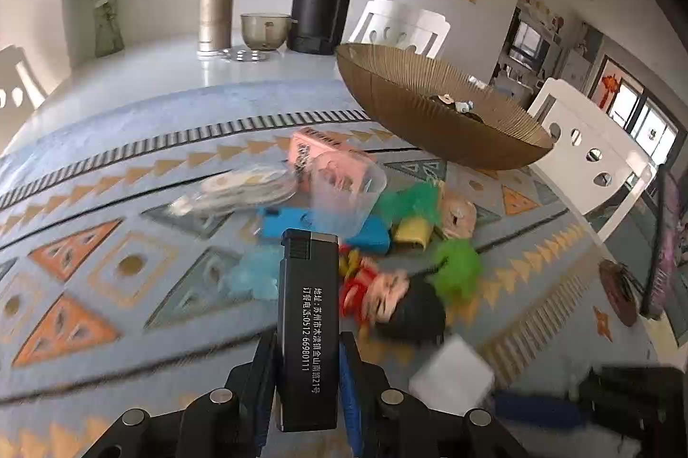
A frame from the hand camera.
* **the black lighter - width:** 1.0 inches
